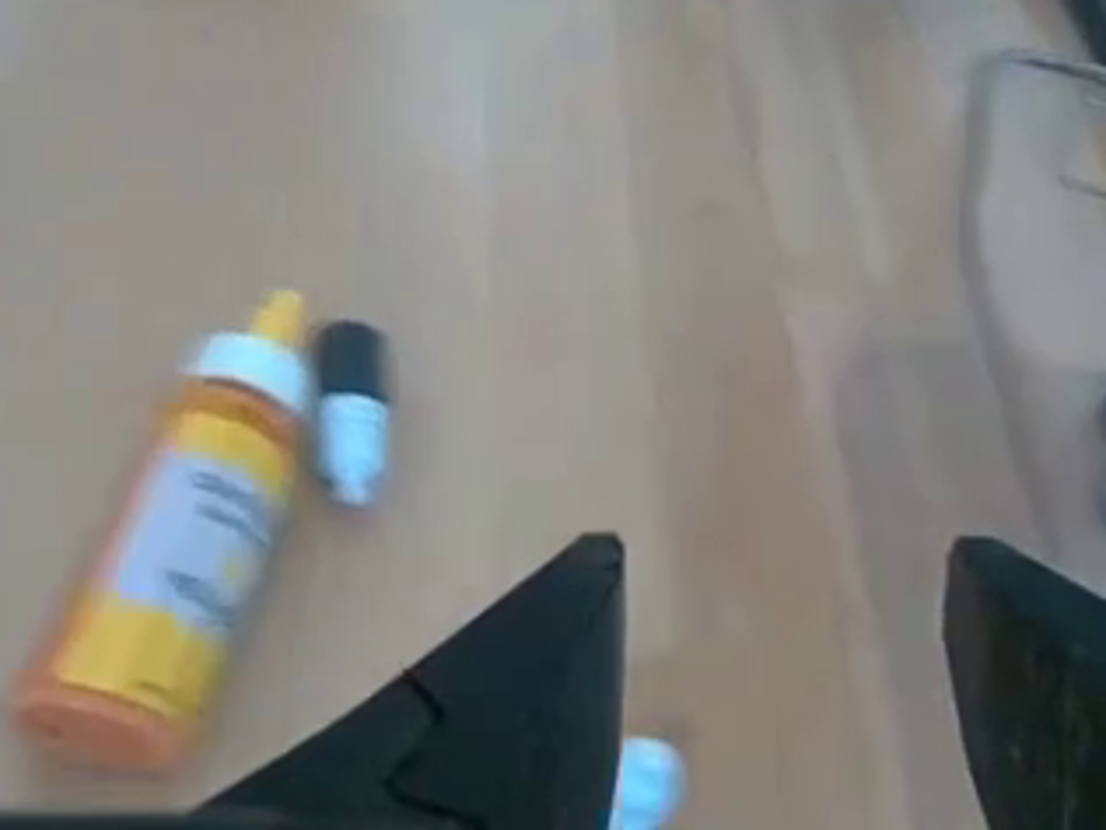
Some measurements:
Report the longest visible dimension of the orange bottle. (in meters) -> Roughly 0.105 m
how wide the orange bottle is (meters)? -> Roughly 0.030 m
